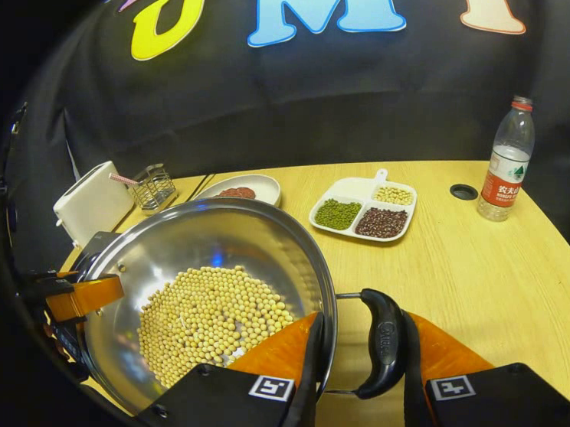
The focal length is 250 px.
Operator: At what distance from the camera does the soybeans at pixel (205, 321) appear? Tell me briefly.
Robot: Depth: 209 mm.
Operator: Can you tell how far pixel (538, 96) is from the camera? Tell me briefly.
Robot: 276 mm or so.
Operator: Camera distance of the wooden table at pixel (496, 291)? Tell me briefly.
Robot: Depth: 200 mm.
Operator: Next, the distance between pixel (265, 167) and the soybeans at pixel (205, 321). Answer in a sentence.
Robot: The distance is about 522 mm.
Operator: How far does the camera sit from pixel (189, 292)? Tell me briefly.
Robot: Somewhere near 243 mm.
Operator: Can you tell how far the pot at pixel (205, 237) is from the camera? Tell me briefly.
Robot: 272 mm or so.
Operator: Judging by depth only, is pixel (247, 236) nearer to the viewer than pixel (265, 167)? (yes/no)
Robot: yes
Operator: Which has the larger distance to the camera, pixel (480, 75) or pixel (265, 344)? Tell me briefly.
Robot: Farther: pixel (480, 75)
